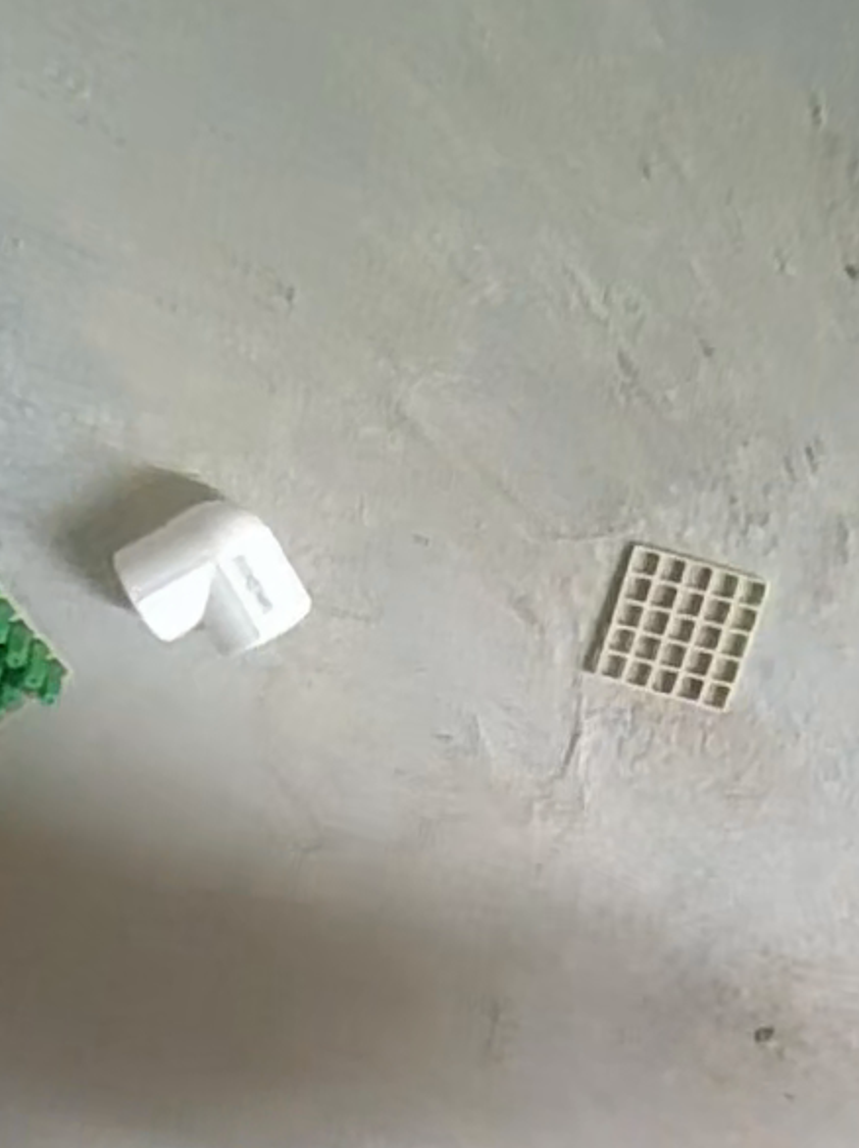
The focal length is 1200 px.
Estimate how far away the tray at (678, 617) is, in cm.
35.1
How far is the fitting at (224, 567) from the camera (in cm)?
34.1
